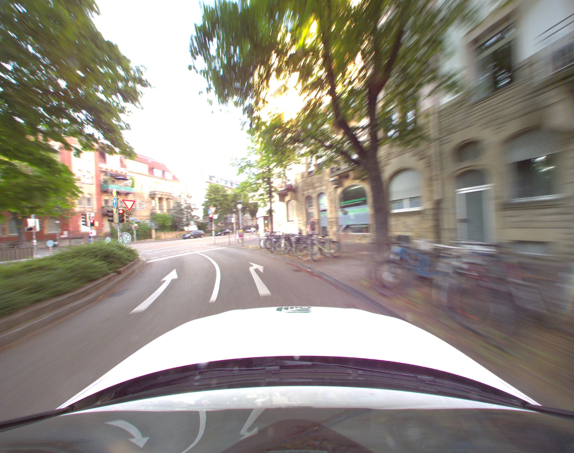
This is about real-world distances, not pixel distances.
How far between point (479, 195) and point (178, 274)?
36.0ft

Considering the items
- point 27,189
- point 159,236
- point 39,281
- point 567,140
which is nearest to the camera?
point 39,281

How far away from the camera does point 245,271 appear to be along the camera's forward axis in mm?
7486

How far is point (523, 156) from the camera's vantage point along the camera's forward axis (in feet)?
20.6

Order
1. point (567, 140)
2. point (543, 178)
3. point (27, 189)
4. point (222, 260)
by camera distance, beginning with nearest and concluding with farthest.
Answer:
1. point (567, 140)
2. point (543, 178)
3. point (27, 189)
4. point (222, 260)

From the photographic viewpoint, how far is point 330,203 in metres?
15.7

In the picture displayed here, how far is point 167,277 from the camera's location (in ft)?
24.0

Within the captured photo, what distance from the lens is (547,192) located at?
6.23 meters

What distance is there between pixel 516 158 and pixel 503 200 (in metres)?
1.24

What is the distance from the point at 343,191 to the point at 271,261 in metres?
8.02

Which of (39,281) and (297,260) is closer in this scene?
(39,281)

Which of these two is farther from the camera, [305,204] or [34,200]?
[305,204]

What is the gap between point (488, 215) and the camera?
7223 millimetres

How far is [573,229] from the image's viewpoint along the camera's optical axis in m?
5.25

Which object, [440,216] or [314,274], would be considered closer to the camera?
[314,274]

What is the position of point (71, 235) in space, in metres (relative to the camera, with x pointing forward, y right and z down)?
(33.10, -33.85, 1.54)

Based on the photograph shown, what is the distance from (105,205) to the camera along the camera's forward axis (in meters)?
43.2

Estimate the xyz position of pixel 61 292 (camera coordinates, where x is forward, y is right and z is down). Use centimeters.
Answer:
(500, -535, 155)

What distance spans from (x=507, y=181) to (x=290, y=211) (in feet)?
50.1

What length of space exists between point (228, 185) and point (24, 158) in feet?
225

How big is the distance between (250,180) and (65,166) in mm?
9677

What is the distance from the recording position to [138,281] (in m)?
7.23

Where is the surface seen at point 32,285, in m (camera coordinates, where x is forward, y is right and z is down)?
(4.83, -5.80, 1.34)
